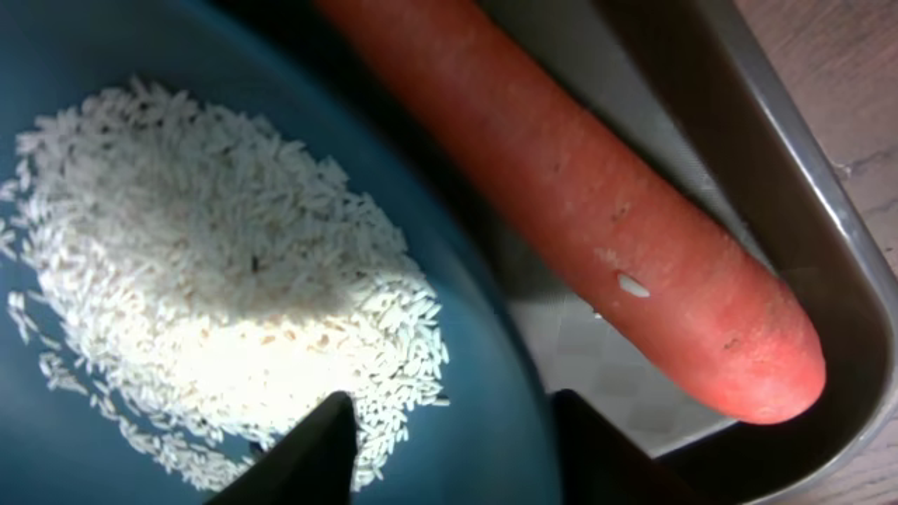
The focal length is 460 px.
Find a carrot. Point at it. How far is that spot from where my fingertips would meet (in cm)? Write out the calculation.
Where the fingertips would meet: pixel (448, 414), depth ≈ 9.5 cm
Carrot: pixel (709, 314), depth ≈ 8.1 cm
Forward = object depth − fingertip depth = 8.1 − 9.5 = -1.4 cm
Right of the fingertips ≈ 4.7 cm
Down from the fingertips ≈ -2.3 cm
Straight-line distance = √(forward² + right² + down²) = √((-1.4)² + 4.7² + (-2.3)²) = 5.4 cm
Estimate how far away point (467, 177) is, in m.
0.09
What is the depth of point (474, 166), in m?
0.08
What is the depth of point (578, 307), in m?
0.12
